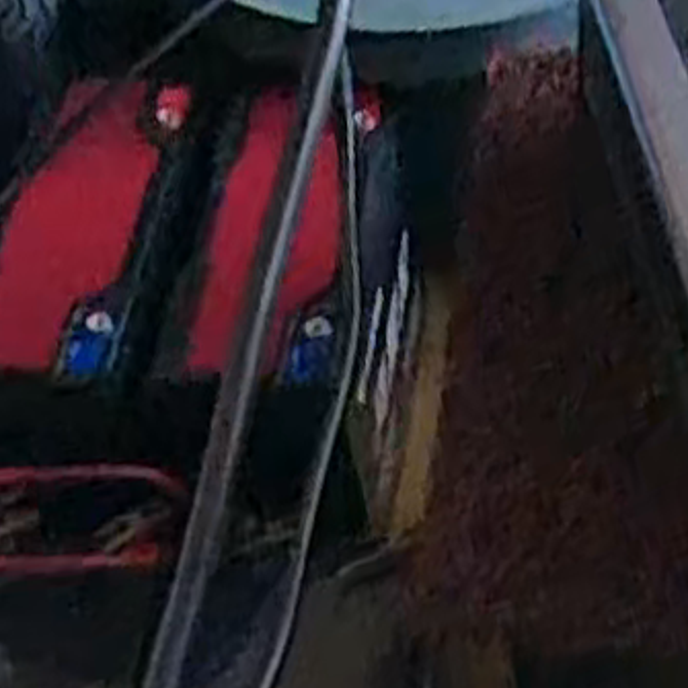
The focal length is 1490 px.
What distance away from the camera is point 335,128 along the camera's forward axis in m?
0.610

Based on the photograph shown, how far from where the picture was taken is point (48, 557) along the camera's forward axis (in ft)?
2.030

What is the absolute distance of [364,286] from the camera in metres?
0.678

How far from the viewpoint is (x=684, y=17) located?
1.426 ft

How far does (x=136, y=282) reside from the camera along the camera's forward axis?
2.120ft

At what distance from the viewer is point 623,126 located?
49.0 cm

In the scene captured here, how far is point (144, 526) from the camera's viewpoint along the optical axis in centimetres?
63.5
